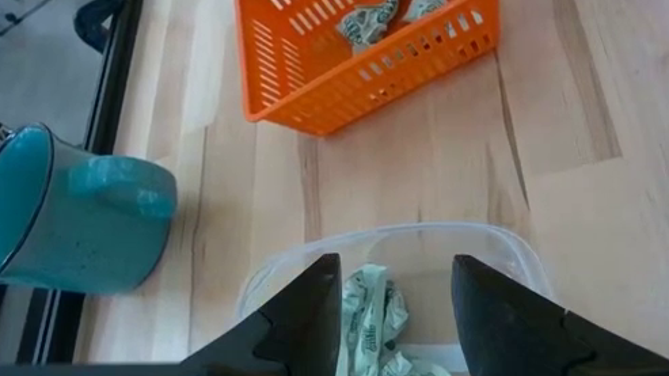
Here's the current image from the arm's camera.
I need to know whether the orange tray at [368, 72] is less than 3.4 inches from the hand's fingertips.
Nope
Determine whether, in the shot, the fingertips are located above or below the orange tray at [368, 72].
Below
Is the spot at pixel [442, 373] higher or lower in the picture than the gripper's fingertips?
Lower
